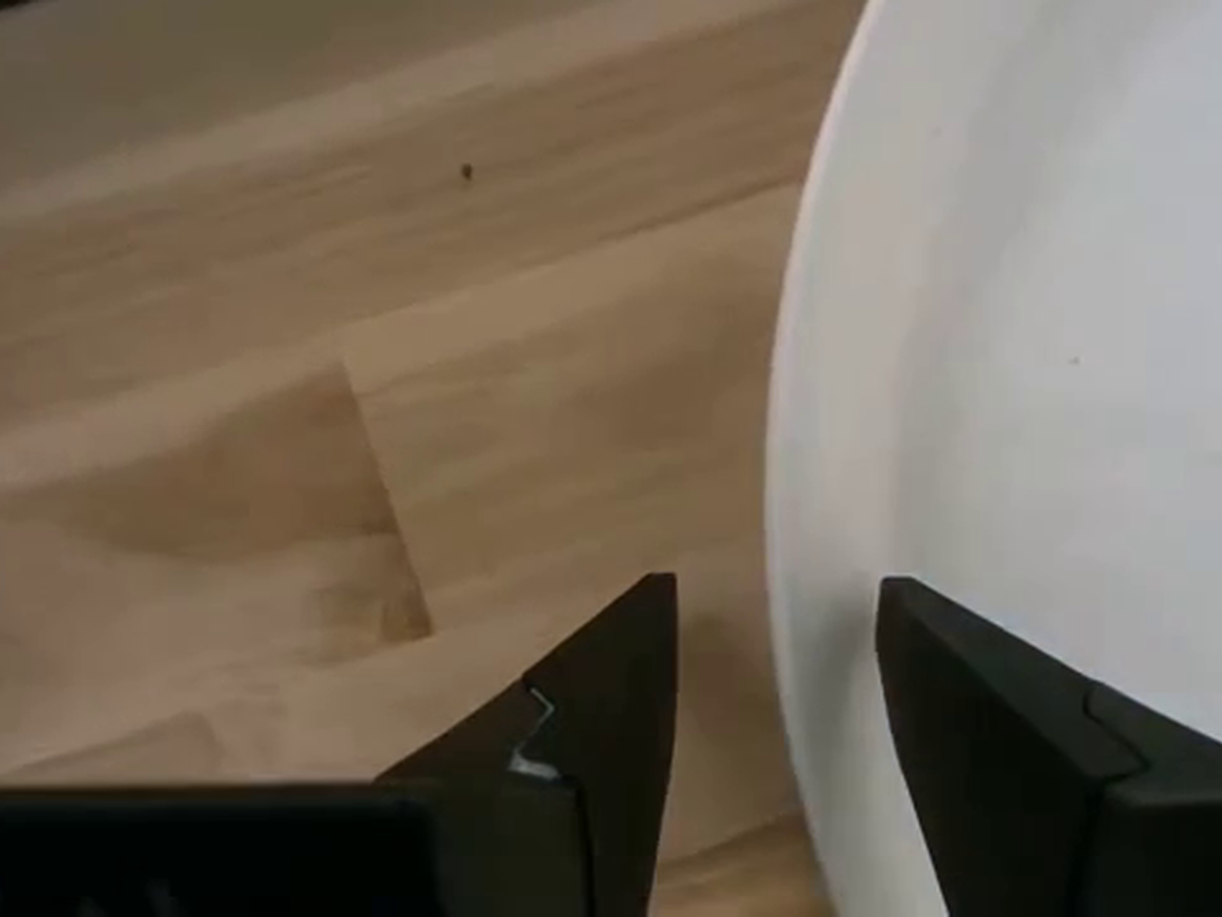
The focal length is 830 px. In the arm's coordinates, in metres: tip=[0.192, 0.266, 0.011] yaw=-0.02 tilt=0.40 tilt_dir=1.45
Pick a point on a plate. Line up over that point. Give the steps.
Plate: pixel (1157, 357)
Where the gripper would land: (778, 608)
Gap right in the picture ≈ 0.057 m
Gap up in the picture ≈ 0.035 m
Picture right, in the arm's axes = (cos(yaw), sin(yaw)) = (cos(-0.02), sin(-0.02)) = (1.000, -0.020)
Picture up, in the arm's axes = (-sin(yaw), cos(yaw)) = (0.020, 1.000)
Move = gap right × picture right + gap up × picture up = 0.057 × (1.000, -0.020) + 0.035 × (0.020, 1.000) = (0.058, 0.034) m
New position = tip + move = (0.192, 0.266) + (0.058, 0.034) = (0.250, 0.300) m
Length of the move = √(0.058² + 0.034²) = 0.067 m
Lined up before moving (within 0.02 m)? 0.067 ≥ 0.02, so no
